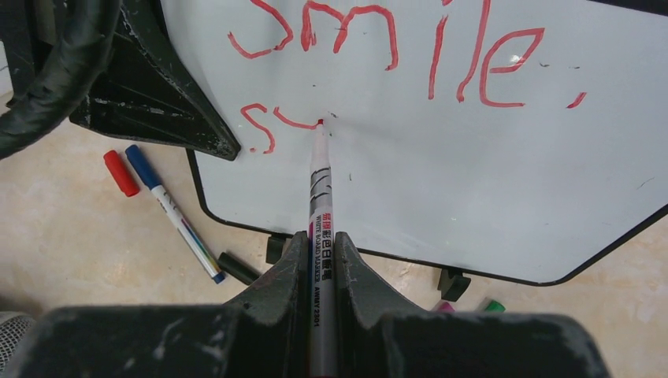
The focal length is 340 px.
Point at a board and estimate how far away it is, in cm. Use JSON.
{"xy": [488, 100], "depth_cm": 16.5}
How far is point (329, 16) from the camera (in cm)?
15.4
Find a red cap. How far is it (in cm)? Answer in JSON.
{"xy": [124, 179], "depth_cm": 29.4}
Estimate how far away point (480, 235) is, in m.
0.238
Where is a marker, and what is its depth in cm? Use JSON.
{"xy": [140, 163], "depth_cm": 29.3}
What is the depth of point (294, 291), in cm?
8.2
